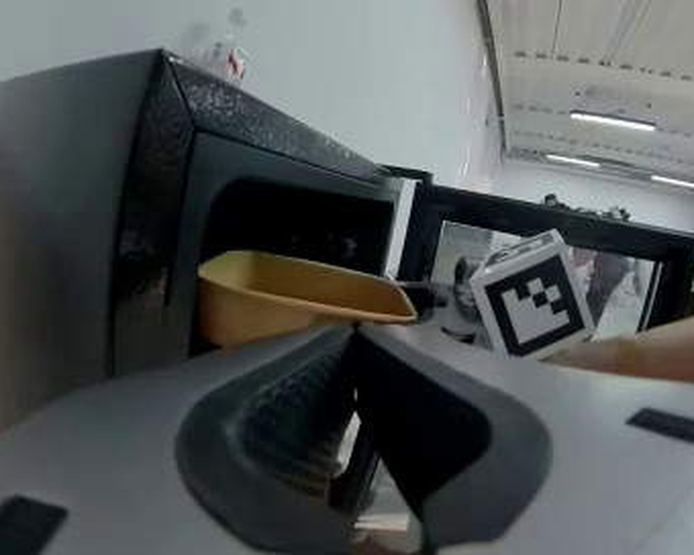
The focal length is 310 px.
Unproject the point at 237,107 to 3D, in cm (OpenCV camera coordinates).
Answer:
(-4.2, -6.2, 10.0)

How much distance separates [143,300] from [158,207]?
32 millimetres

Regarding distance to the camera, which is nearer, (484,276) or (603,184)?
(484,276)

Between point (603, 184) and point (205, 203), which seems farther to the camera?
point (603, 184)

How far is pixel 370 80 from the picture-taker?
845mm

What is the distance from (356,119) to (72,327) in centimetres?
92.8

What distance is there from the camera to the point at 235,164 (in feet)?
0.36

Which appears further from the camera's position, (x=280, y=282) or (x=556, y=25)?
(x=556, y=25)

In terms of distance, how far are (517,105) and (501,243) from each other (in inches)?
183.26

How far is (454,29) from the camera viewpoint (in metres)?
1.41

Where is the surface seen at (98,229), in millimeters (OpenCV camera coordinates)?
(-76, -10, 80)

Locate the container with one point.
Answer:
[288, 290]

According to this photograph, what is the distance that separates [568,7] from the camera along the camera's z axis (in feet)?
5.04

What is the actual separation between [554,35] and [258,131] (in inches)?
138.97

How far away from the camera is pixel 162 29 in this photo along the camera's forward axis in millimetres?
312

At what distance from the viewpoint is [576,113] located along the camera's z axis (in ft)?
10.13

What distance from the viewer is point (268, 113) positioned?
0.382ft

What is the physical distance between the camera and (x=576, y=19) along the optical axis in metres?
1.65
